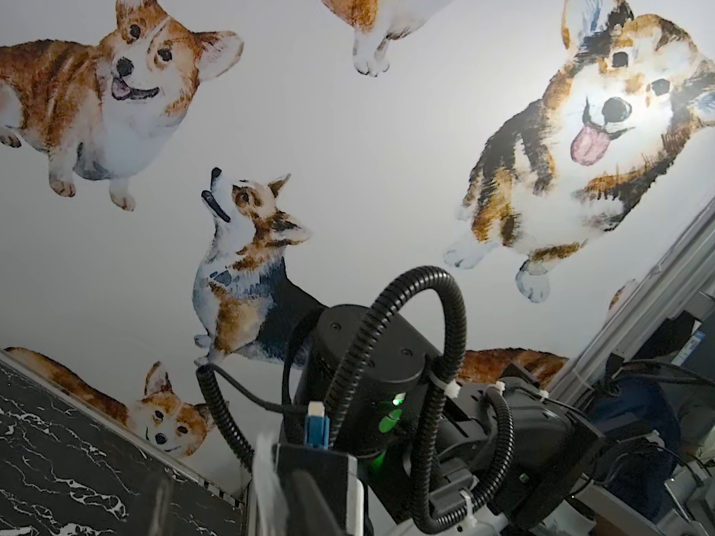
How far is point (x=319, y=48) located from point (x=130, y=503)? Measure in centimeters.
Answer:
64.5 cm
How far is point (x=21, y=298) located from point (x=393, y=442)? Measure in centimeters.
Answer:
69.7 cm
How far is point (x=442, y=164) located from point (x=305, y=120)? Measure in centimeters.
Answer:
20.5 cm
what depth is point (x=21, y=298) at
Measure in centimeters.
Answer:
68.0 cm from the camera.
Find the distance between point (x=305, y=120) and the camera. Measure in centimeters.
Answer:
It's 68.4 cm away.
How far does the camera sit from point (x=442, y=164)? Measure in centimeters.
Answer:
That's 72.6 cm.
